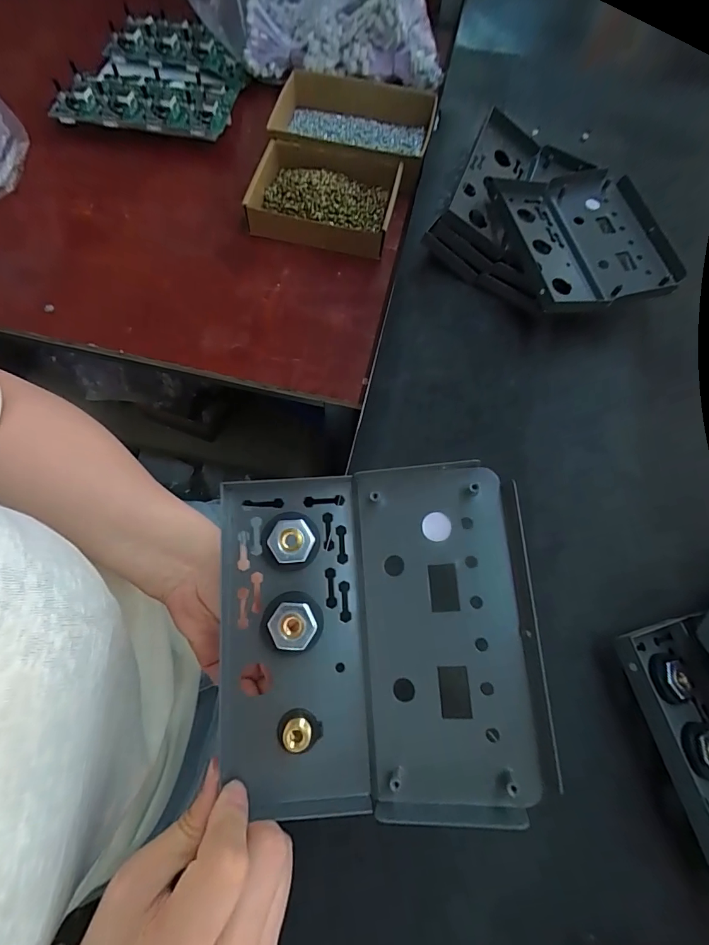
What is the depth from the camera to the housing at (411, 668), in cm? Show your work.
Edge pixels: (395, 467), (395, 824)
True size across the view ≈ 17.9 cm
Size in the image = 824 - 467 = 357 px
Focal length ≈ 410 px
Distance = focal length × true size / size in the image = 410 × 17.9 / 357 = 20.6 cm
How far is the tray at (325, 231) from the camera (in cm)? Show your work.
Edge pixels: (250, 182), (393, 212)
True size across the view ≈ 18.7 cm
Size in the image = √((393 - 250)² + (212 - 182)²) = 146 px
Distance = focal length × true size / size in the image = 410 × 18.7 / 146 = 52.5 cm
